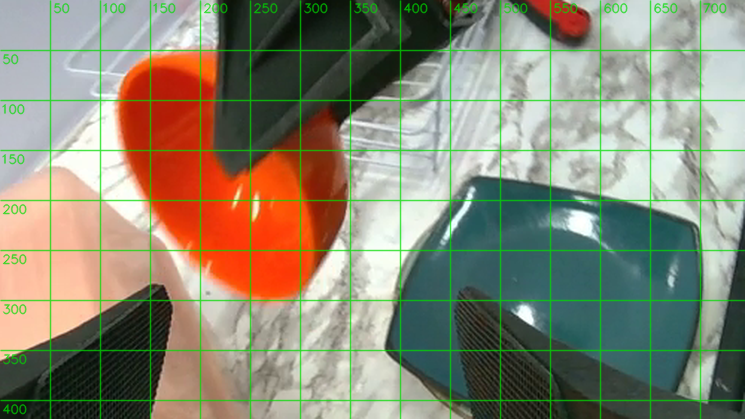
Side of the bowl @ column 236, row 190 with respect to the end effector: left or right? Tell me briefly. Left, as far as I can tell.
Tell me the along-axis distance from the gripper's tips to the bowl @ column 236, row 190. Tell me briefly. About 9.8 cm along the axis.
